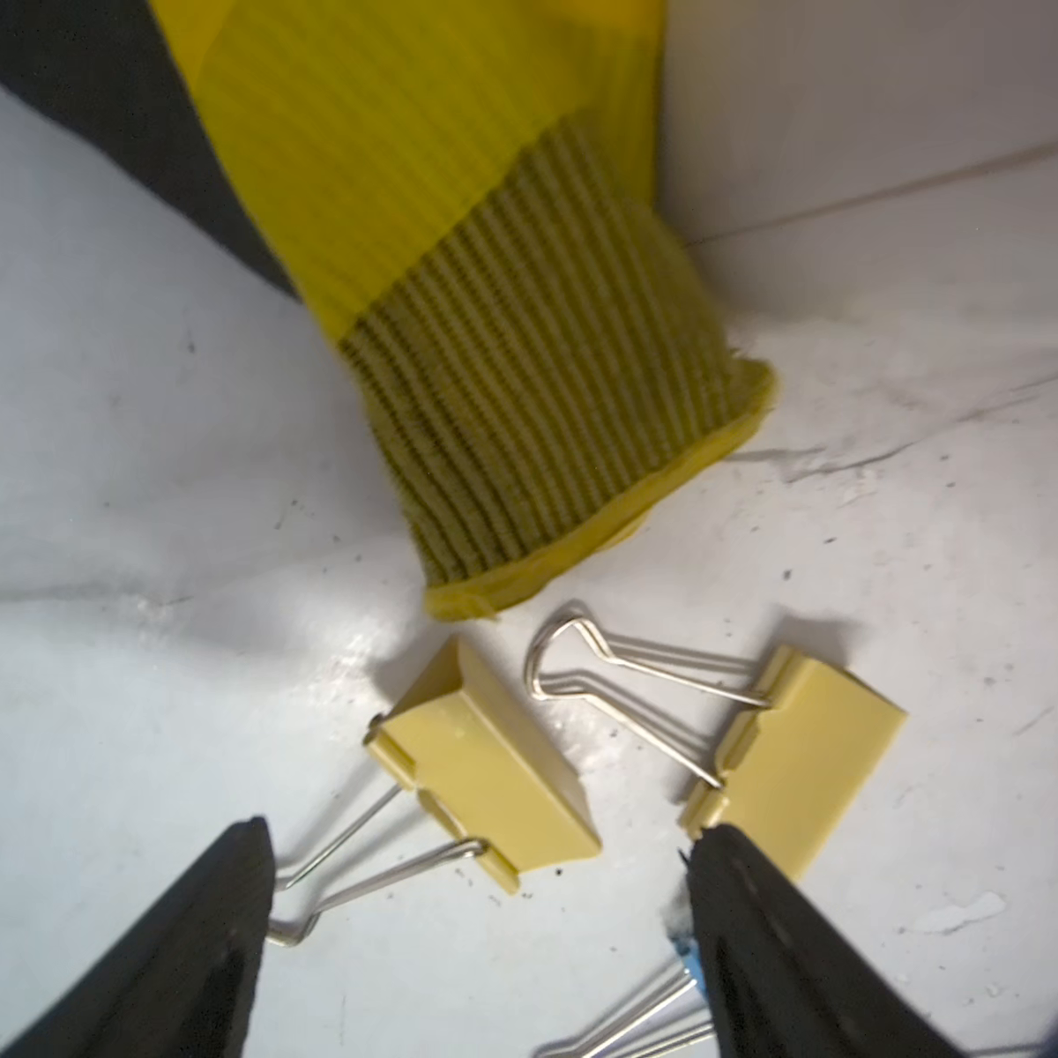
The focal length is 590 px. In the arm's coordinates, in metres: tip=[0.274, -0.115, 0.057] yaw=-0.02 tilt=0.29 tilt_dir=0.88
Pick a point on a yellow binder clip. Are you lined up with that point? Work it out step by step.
Yellow binder clip: pixel (486, 780)
Spot straight below the gripper: (469, 756)
Gap right in the picture ≈ 0.004 m
Gap up in the picture ≈ -0.007 m
Picture right, in the arm's axes = (cos(yaw), sin(yaw)) = (cos(-0.02), sin(-0.02)) = (1.000, -0.020)
Picture up, in the arm's axes = (-sin(yaw), cos(yaw)) = (0.020, 1.000)
Move = gap right × picture right + gap up × picture up = 0.004 × (1.000, -0.020) + (-0.007) × (0.020, 1.000) = (0.004, -0.007) m
Target = tip + move = (0.274, -0.115) + (0.004, -0.007) = (0.278, -0.122) m
Length of the move = √(0.004² + (-0.007)²) = 0.008 m
Lined up (within 0.02 m)? 0.008 < 0.02, so yes
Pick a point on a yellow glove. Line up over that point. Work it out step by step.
Yellow glove: pixel (481, 273)
Spot straight below the gripper: (469, 756)
Gap right in the picture ≈ 0.000 m
Gap up in the picture ≈ 0.083 m
Picture right, in the arm's axes = (cos(yaw), sin(yaw)) = (cos(-0.02), sin(-0.02)) = (1.000, -0.020)
Picture up, in the arm's axes = (-sin(yaw), cos(yaw)) = (0.020, 1.000)
Move = gap right × picture right + gap up × picture up = 0.000 × (1.000, -0.020) + 0.083 × (0.020, 1.000) = (0.002, 0.083) m
Target = tip + move = (0.274, -0.115) + (0.002, 0.083) = (0.276, -0.032) m
Length of the move = √(0.002² + 0.083²) = 0.083 m
Lined up before the move (within 0.02 m)? 0.083 ≥ 0.02, so no
